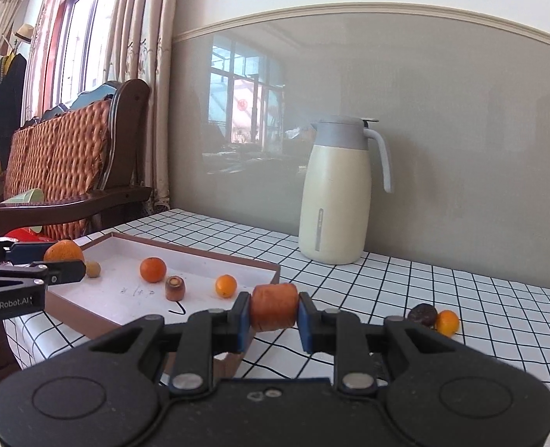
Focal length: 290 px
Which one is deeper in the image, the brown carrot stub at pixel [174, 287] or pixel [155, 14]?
I'd go with pixel [155, 14].
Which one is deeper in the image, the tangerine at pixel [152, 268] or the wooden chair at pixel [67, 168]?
I'd go with the wooden chair.
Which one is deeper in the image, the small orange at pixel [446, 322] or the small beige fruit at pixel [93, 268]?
I'd go with the small beige fruit.
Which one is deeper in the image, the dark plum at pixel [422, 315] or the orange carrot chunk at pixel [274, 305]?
I'd go with the dark plum.
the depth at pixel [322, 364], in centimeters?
It's about 28.6 cm away.
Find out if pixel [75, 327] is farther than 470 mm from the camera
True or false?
False
